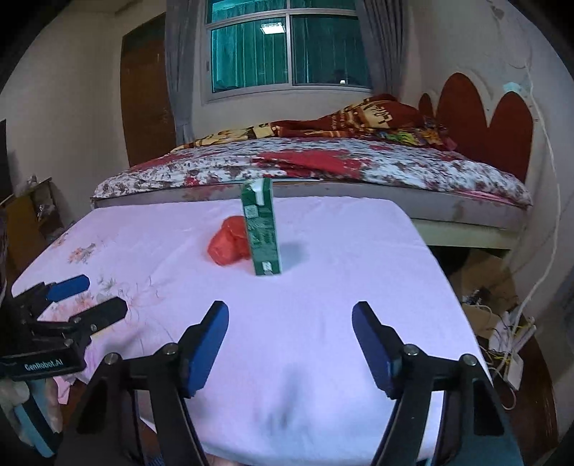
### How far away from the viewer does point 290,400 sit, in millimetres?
167 mm

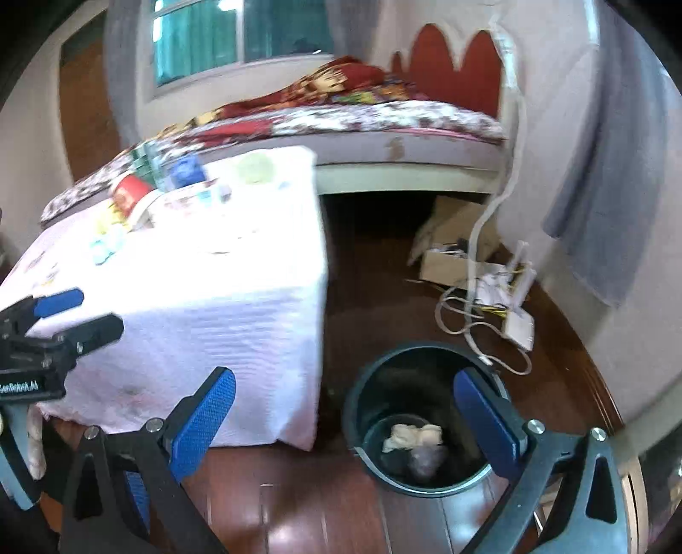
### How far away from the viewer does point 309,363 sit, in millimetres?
302 mm

